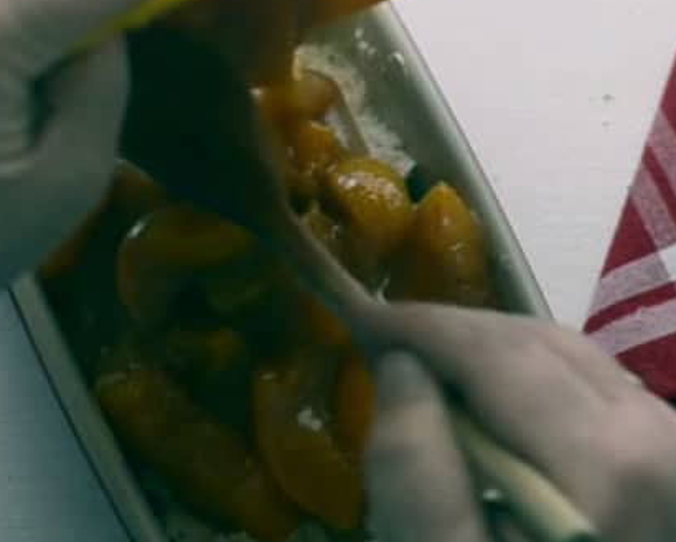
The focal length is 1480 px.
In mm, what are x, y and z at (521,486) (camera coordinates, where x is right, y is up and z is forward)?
(39, -46, 314)

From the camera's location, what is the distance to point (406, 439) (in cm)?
33

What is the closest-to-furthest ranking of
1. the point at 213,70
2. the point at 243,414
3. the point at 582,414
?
the point at 582,414 < the point at 213,70 < the point at 243,414

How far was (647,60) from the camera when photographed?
0.57 metres

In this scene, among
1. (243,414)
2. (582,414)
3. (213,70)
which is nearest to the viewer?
(582,414)

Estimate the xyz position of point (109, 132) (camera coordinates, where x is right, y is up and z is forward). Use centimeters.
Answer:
(-5, 3, 35)

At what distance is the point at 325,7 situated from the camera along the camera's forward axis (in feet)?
1.46

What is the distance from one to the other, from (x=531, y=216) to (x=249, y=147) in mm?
166

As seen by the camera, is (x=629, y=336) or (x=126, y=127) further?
(x=629, y=336)

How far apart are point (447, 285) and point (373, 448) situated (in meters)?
0.14

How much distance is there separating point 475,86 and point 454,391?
9.2 inches

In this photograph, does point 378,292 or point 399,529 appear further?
point 378,292

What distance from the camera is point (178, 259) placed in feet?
1.50

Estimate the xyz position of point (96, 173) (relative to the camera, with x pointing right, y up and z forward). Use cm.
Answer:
(-6, 2, 35)

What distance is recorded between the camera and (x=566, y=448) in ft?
1.05

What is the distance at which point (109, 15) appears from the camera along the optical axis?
1.03ft

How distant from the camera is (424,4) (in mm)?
560

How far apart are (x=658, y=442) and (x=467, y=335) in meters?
0.05

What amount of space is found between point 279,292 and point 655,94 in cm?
18

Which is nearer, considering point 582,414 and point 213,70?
point 582,414

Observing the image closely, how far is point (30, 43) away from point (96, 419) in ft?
0.57

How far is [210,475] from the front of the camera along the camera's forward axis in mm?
466

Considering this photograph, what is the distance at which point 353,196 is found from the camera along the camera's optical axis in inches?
18.9
